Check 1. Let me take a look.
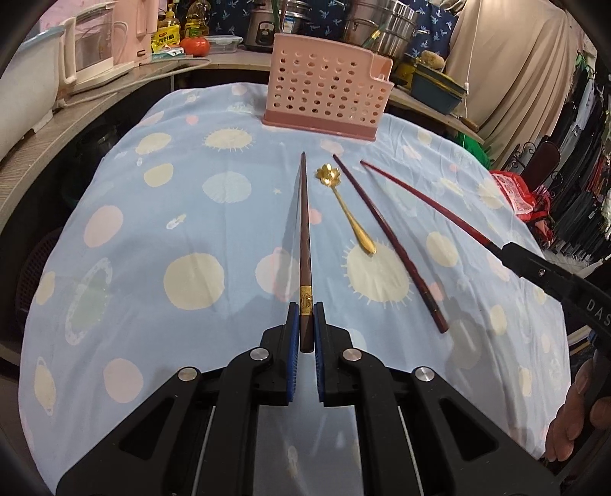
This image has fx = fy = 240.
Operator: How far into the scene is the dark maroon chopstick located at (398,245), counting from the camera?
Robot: around 21cm
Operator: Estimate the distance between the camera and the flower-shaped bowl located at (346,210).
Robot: around 23cm
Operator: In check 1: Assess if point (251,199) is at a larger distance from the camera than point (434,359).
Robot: yes
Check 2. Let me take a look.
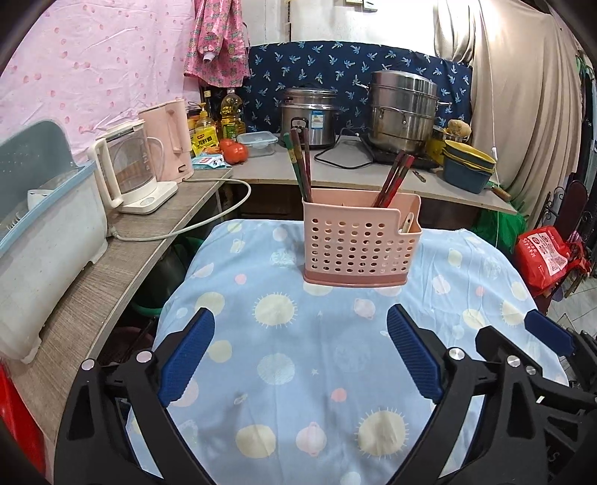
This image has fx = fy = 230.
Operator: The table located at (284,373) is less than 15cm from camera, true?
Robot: no
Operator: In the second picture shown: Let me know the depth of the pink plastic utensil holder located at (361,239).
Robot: around 32cm
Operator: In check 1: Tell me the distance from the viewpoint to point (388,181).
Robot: around 28cm
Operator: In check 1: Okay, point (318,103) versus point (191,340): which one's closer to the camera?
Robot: point (191,340)
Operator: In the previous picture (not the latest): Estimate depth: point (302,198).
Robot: around 22cm
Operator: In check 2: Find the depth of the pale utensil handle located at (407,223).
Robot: around 36cm
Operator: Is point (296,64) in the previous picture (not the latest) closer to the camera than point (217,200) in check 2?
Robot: yes
